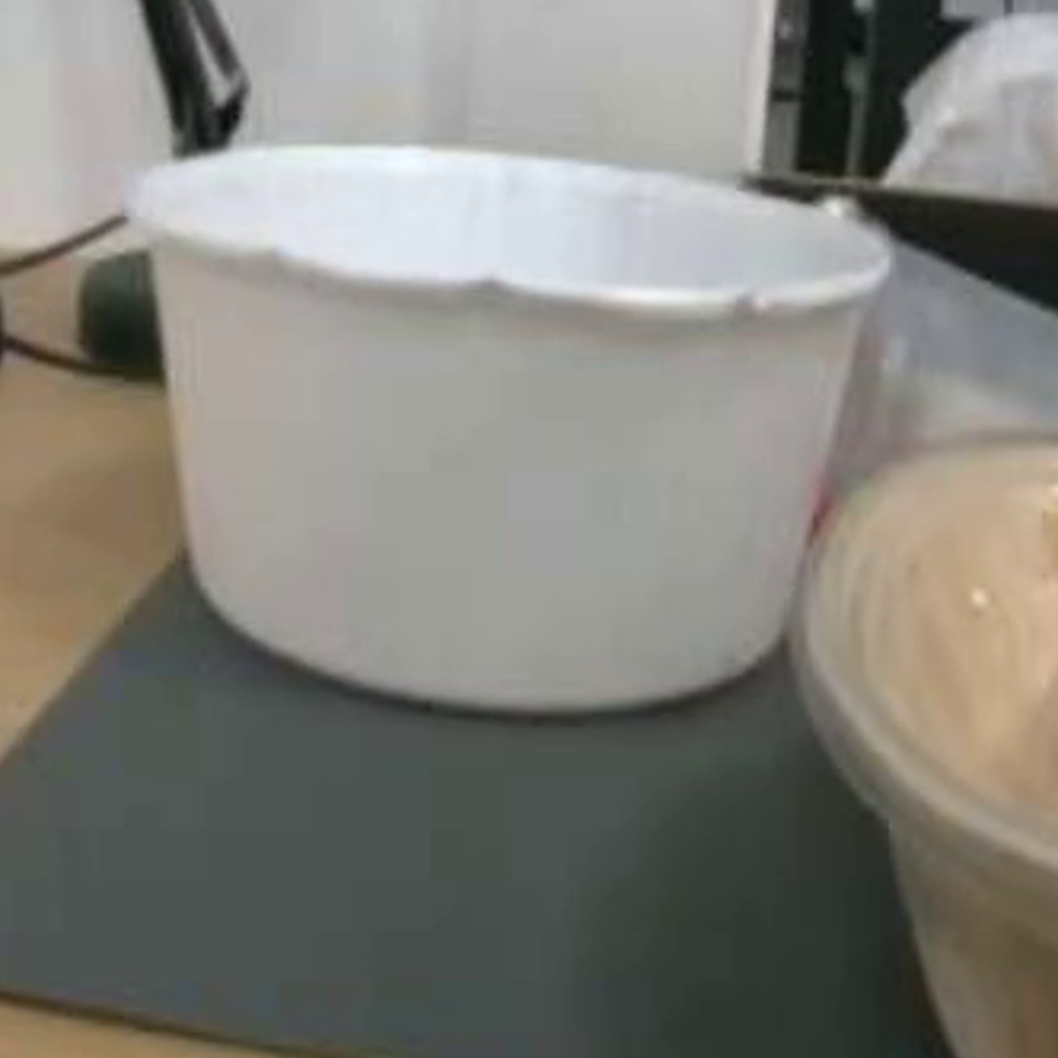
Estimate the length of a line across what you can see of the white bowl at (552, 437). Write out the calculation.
Actual size ≈ 18.2 cm
Edges: (173, 400), (823, 465)
Apparent size = sqrt((823 - 173)^2 + (465 - 400)^2) = 653 px
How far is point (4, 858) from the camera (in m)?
0.348
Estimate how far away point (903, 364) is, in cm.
53.7
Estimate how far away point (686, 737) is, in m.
0.419
